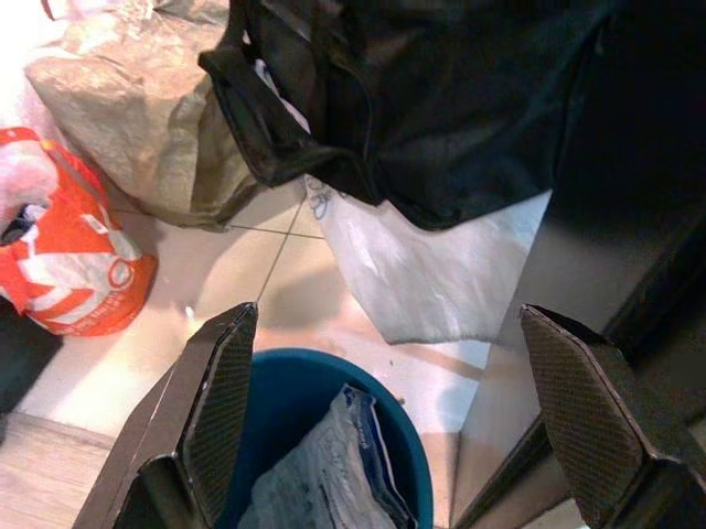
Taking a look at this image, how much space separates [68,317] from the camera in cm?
86.5

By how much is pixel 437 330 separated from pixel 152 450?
56.8 cm

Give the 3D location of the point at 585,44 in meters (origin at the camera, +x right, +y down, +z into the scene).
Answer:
(0.183, -0.166, 0.346)

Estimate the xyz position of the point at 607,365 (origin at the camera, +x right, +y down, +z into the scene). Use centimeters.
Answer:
(4.7, 1.9, 8.2)

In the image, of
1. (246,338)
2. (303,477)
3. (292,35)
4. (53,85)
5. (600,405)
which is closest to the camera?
(600,405)

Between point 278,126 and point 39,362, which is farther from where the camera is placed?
point 39,362

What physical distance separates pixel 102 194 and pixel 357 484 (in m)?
0.74

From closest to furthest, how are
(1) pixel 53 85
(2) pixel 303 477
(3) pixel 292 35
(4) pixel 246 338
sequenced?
(4) pixel 246 338 → (3) pixel 292 35 → (2) pixel 303 477 → (1) pixel 53 85

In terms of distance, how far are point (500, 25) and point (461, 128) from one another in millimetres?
100

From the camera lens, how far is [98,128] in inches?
32.54

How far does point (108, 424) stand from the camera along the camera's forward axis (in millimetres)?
839

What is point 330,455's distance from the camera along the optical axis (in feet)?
1.89

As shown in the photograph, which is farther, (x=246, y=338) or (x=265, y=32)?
(x=265, y=32)

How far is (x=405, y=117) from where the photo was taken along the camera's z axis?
15.79 inches

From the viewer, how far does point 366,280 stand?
2.138 feet

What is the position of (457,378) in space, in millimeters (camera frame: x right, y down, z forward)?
(192, 209, 796)

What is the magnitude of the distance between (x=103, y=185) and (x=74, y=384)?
41.0 centimetres

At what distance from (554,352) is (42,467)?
997mm

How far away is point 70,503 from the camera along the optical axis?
2.548 ft

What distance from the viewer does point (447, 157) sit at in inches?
16.82

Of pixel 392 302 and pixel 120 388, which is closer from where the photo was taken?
pixel 392 302

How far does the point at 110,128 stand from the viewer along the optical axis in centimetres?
82.6

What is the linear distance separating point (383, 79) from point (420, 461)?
35.4 centimetres
